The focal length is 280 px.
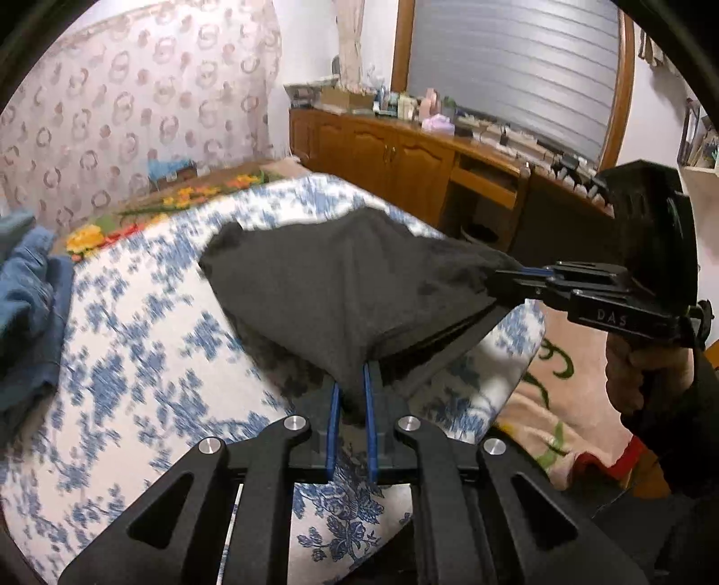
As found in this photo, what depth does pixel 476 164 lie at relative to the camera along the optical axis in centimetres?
111.7

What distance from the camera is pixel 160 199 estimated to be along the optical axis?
40.20 inches

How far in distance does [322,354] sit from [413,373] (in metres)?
0.05

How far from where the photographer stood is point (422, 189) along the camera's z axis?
132.3 centimetres

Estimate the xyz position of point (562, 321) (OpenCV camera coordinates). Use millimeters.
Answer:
(535, 43, 565)

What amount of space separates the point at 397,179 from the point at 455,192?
1.089 feet

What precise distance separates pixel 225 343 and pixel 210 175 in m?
1.40

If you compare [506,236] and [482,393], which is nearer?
[482,393]

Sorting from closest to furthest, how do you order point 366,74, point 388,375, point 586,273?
point 388,375 → point 586,273 → point 366,74

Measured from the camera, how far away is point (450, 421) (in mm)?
184

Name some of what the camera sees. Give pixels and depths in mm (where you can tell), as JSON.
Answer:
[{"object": "dark grey pants", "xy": [342, 289]}, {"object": "blue-and-white floral bedspread", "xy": [149, 343], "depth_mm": 205}]

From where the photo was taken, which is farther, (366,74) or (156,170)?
(366,74)

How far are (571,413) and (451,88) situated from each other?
5.887 feet

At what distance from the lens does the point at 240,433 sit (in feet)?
0.54

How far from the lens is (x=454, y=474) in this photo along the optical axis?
0.180 feet

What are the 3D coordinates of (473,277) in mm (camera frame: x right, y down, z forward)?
(82, -18, 178)

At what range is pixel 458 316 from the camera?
15.9cm

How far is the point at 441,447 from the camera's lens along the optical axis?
65 millimetres
